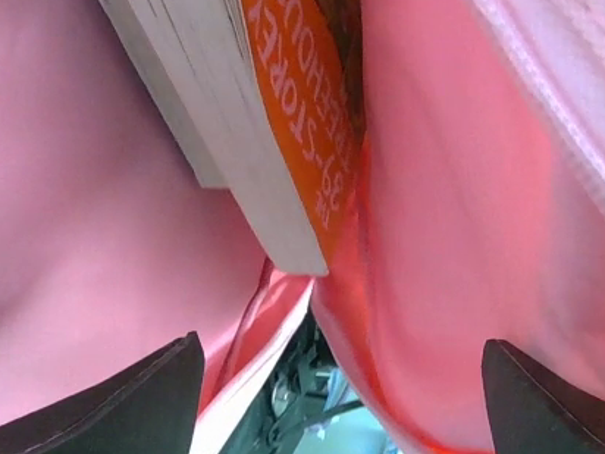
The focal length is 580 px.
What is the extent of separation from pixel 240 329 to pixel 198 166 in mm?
107

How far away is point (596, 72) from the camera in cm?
10.3

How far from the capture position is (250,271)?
0.332m

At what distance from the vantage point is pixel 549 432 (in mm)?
89

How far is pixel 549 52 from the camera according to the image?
106mm

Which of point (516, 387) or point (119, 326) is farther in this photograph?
point (119, 326)

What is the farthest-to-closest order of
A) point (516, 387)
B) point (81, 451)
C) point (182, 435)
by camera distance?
point (182, 435) > point (516, 387) > point (81, 451)

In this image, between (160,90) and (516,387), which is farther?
(160,90)

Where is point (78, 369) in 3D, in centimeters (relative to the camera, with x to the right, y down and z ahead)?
(-8.3, 5.3, 22.0)

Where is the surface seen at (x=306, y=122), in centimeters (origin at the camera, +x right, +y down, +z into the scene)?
(0.2, -3.5, 19.8)

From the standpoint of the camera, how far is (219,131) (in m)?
0.183

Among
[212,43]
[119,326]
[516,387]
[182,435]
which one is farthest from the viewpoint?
[119,326]

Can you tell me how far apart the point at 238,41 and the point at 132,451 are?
103 mm

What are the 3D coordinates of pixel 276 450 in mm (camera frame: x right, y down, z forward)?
(-20, 172, 436)

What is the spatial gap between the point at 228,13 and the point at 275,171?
0.181 feet

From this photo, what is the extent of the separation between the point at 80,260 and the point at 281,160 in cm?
8.4

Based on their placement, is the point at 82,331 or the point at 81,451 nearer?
the point at 81,451

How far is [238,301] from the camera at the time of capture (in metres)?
0.324

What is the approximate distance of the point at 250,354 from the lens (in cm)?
32.3

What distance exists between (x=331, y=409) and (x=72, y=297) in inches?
14.05

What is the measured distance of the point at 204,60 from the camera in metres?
0.163

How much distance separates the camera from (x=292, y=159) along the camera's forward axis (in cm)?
19.2

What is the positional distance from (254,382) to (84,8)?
0.208 meters
